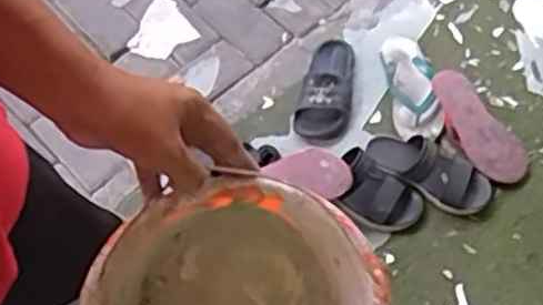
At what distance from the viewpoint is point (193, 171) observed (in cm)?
54.8

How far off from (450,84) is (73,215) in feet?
2.966

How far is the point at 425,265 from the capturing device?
4.560 ft

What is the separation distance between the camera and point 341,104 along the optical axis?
1.517 meters

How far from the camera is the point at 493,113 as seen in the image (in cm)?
152.0

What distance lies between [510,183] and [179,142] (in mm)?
1045

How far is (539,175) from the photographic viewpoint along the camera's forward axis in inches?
57.95

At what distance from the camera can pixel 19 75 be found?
527mm

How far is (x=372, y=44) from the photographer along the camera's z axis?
1.634 metres

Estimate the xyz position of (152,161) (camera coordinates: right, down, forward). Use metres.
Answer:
(-0.080, 0.007, 0.537)

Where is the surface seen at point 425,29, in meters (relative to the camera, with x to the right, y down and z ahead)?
(0.326, -0.257, 1.649)

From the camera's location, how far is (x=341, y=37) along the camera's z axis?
166.3 cm

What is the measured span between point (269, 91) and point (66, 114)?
1134mm

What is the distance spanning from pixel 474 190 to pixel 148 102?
1.025 metres

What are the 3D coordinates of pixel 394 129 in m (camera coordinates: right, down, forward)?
(0.241, -0.045, 1.511)

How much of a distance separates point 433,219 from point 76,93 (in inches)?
40.35

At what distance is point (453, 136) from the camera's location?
1.485 metres
